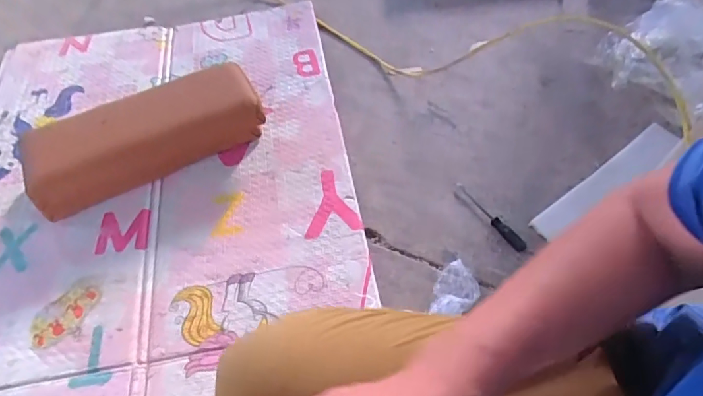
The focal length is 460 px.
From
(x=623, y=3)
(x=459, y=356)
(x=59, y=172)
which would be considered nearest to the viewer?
(x=459, y=356)

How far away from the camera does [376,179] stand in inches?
35.30

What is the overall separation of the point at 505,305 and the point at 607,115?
0.80 m

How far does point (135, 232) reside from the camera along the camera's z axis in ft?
2.75

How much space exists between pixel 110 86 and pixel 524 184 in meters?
0.92

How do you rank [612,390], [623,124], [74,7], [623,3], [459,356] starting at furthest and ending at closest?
[74,7]
[623,3]
[623,124]
[612,390]
[459,356]

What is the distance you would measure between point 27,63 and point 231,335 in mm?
853

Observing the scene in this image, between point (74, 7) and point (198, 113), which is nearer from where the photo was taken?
point (198, 113)

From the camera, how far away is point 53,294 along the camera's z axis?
0.78m

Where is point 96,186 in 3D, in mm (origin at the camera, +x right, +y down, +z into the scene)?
(-477, -22, 859)

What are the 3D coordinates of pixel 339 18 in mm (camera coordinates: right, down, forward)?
(-33, -512, 1312)

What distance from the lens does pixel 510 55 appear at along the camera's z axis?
1.03 metres

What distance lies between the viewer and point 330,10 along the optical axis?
4.239ft

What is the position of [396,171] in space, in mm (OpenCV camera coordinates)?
(89, -51, 906)

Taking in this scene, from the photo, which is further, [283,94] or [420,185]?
[283,94]

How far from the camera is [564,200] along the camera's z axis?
0.83m

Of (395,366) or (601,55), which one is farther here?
(601,55)

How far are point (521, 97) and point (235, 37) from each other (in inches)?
27.37

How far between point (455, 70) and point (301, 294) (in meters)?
0.57

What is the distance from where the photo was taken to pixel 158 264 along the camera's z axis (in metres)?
0.80

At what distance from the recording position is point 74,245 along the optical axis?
0.83m

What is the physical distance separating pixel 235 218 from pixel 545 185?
58.1 cm

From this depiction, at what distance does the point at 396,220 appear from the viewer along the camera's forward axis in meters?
0.84
